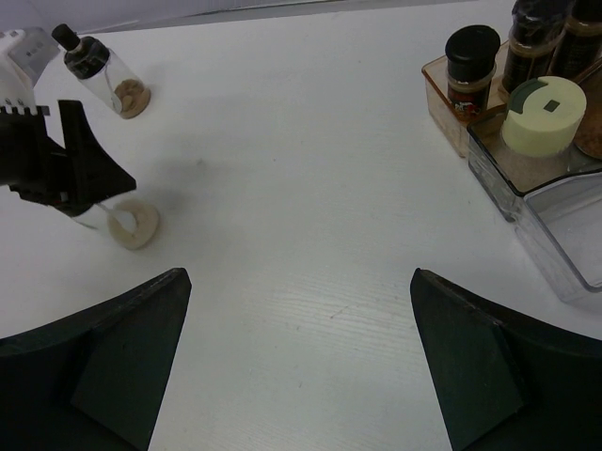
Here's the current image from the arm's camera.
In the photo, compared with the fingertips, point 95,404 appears lower.
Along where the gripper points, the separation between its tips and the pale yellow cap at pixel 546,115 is 13.8 cm.
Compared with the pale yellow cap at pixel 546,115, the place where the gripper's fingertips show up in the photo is lower.
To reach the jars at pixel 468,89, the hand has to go right.
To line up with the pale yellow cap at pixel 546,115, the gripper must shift right.
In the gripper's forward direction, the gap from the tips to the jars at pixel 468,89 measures 21.4 cm.
